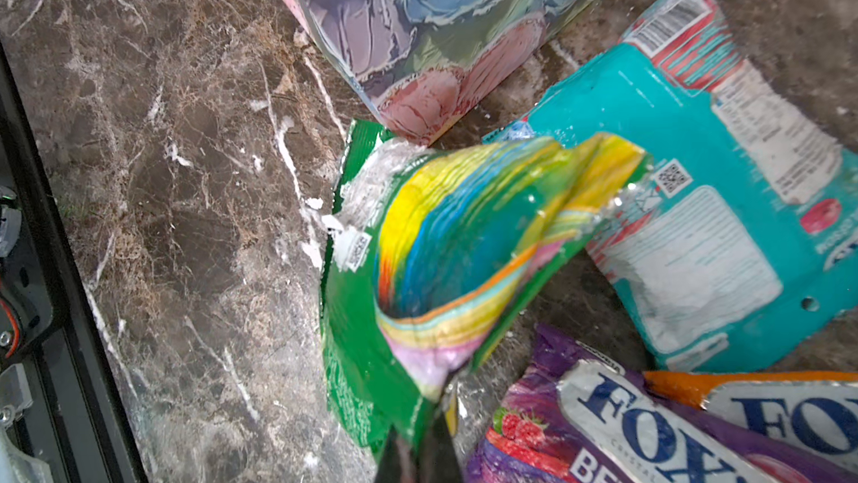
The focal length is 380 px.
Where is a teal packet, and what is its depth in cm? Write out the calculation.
Position in the image: (767, 227)
Edge pixels: (613, 48), (834, 316)
Size in pixels = sqrt((834 - 613)^2 + (316 - 48)^2) = 347 px
Physical size: about 15.1 cm
Distance from the camera = focal length * physical size / size in pixels = 380 * 15.1 / 347 = 16.5 cm
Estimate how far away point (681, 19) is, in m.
0.173
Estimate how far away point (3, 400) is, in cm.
26.9
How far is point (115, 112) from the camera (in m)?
0.307
